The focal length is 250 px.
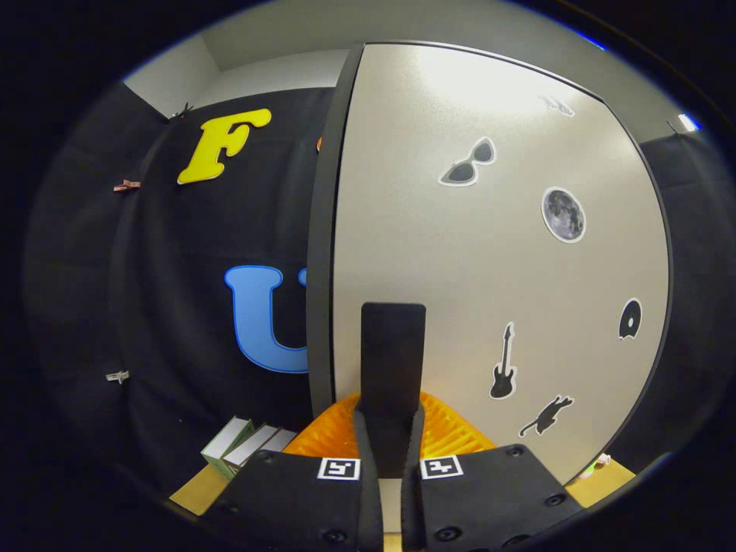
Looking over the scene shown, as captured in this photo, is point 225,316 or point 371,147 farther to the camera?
point 225,316

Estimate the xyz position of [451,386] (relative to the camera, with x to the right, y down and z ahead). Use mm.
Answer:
(54, 84, 144)

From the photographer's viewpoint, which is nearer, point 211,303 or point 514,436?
point 514,436

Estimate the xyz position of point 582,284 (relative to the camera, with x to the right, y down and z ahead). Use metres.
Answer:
(0.160, 0.006, 0.139)

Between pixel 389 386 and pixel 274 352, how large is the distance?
53.9 cm

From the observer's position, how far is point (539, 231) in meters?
0.14

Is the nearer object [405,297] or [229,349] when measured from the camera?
[405,297]

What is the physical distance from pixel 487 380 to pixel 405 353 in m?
0.08

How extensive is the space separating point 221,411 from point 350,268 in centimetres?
79.2

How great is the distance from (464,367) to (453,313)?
4.3 centimetres

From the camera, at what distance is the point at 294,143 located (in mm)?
577

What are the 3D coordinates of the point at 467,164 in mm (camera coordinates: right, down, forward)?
(67, -90, 149)

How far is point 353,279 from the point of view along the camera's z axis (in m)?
0.15

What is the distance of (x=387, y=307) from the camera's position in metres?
0.12

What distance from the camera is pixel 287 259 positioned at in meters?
0.57

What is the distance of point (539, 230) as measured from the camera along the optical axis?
0.471 ft

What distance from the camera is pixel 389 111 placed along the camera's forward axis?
0.16 meters

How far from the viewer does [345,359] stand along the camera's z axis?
150 mm

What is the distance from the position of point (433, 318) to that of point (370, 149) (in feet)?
0.45

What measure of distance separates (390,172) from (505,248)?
9.4cm

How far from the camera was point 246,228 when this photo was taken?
58.4 cm
